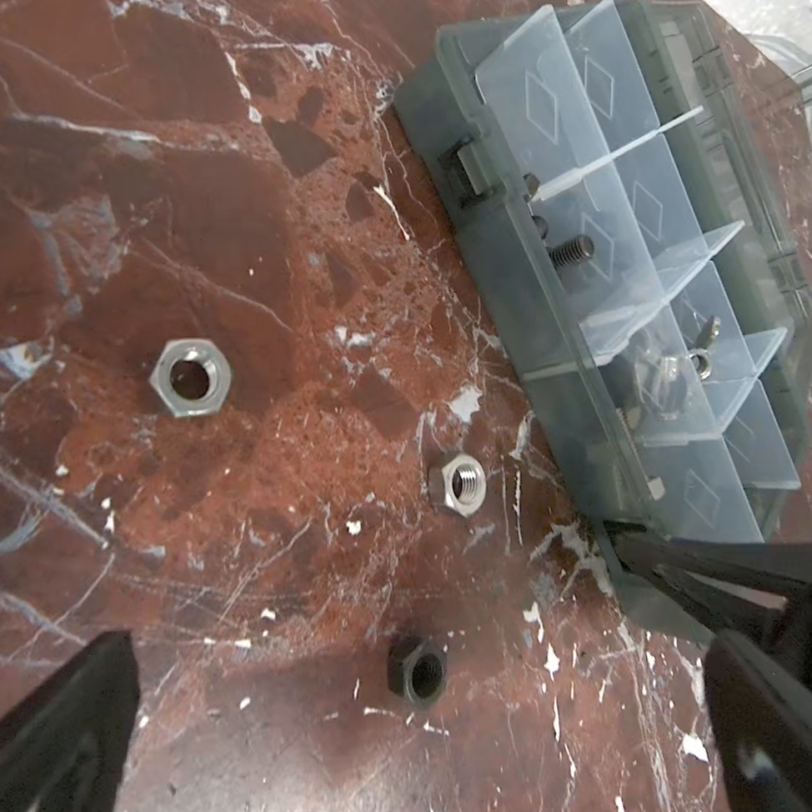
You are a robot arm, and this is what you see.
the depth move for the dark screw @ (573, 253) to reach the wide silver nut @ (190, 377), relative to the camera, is closer
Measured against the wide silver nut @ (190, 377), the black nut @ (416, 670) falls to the right in the image.
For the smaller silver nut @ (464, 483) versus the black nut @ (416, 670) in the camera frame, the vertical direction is up.
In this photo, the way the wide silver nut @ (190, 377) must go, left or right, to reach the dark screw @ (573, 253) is right.
